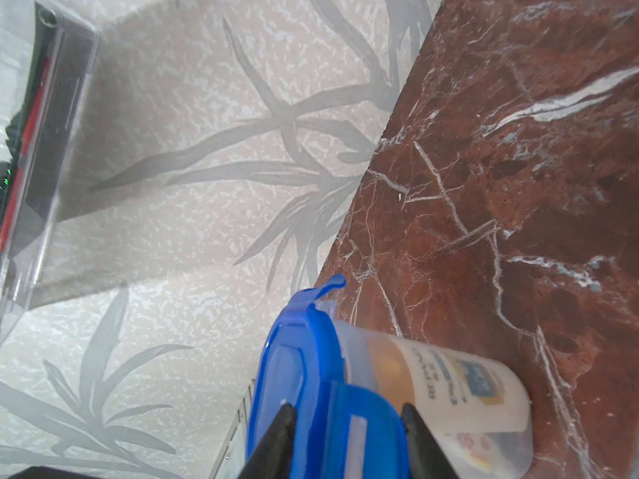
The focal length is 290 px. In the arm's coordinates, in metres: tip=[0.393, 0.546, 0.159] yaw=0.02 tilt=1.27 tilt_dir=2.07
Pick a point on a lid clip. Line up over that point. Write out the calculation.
Lid clip: at (364, 432)
Where the gripper would land: (345, 415)
Error right in the image ≈ 0.017 m
Error up in the image ≈ -0.005 m
Image right, in the arm's axes = (cos(yaw), sin(yaw)) = (cos(0.02), sin(0.02)) = (1.000, 0.020)
Image up, in the arm's axes = (-sin(yaw), cos(yaw)) = (-0.020, 1.000)
Move = error right × image right + error up × image up = 0.017 × (1.000, 0.020) + (-0.005) × (-0.020, 1.000) = (0.017, -0.005) m
Goal = tip + move = (0.393, 0.546) + (0.017, -0.005) = (0.410, 0.541) m
Distance to move = √(0.017² + (-0.005)²) = 0.018 m
Already lined up (within 0.02 m)? 0.018 < 0.02, so yes
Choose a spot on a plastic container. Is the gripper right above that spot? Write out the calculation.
Plastic container: at (432, 382)
Where the gripper would land: (345, 415)
Error right in the image ≈ -0.006 m (measured parallel to the ground, though from here the point appears right of the landing spot)
Error up in the image ≈ 0.014 m
Image right, in the arm's axes = (cos(yaw), sin(yaw)) = (cos(0.02), sin(0.02)) = (1.000, 0.020)
Image up, in the arm's axes = (-sin(yaw), cos(yaw)) = (-0.020, 1.000)
Move = error right × image right + error up × image up = -0.006 × (1.000, 0.020) + 0.014 × (-0.020, 1.000) = (-0.006, 0.014) m
Goal = tip + move = (0.393, 0.546) + (-0.006, 0.014) = (0.387, 0.560) m
Distance to move = √((-0.006)² + 0.014²) = 0.015 m
Lined up (within 0.02 m)? 0.015 < 0.02, so yes
